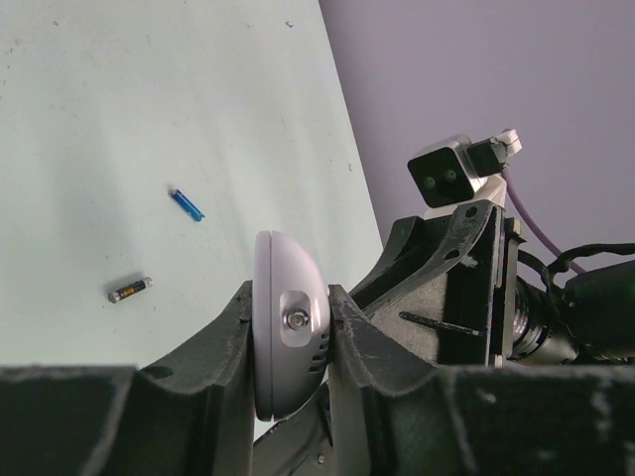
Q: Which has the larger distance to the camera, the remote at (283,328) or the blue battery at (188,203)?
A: The blue battery
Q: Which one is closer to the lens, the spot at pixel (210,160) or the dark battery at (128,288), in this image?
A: The dark battery at (128,288)
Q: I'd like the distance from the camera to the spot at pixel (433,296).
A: 229 mm
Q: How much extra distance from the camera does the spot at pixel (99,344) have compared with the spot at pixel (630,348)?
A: 100 mm
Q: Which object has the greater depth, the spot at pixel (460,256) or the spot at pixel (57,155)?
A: The spot at pixel (57,155)
